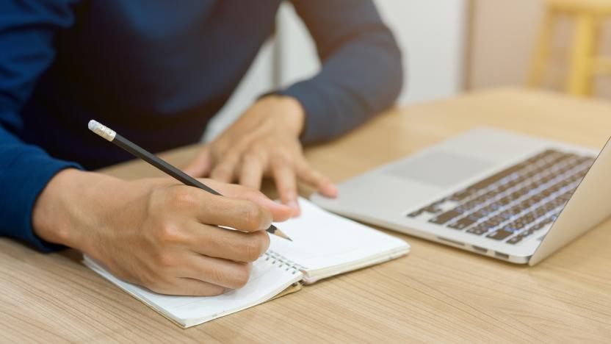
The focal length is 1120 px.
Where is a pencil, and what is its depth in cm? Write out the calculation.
Location: (159, 164)
Endpoints: (89, 123), (291, 240)
Span in the image = sqrt((291 - 89)**2 + (240 - 123)**2) = 233 px
Real span ~ 16.3 cm
Depth = focal length * real span / span in the image = 1120 * 16.3 / 233 = 78.4 cm
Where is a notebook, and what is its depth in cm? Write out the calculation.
Location: (281, 264)
Endpoints: (147, 304), (402, 240)
Span in the image = sqrt((402 - 147)**2 + (304 - 240)**2) = 263 px
Real span ~ 19.8 cm
Depth = focal length * real span / span in the image = 1120 * 19.8 / 263 = 84.3 cm
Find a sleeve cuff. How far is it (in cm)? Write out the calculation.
Location: (31, 194)
Endpoints: (28, 242), (40, 154)
Span in the image = sqrt((40 - 28)**2 + (242 - 154)**2) = 89 px
Real span ~ 7.0 cm
Depth = focal length * real span / span in the image = 1120 * 7.0 / 89 = 88.1 cm
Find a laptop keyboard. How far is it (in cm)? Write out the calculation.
Location: (512, 198)
Endpoints: (410, 217), (593, 162)
Span in the image = sqrt((593 - 410)**2 + (217 - 162)**2) = 191 px
Real span ~ 16.1 cm
Depth = focal length * real span / span in the image = 1120 * 16.1 / 191 = 94.4 cm
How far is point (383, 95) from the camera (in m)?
1.272
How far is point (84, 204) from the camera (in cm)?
84.8
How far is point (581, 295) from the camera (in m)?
0.807
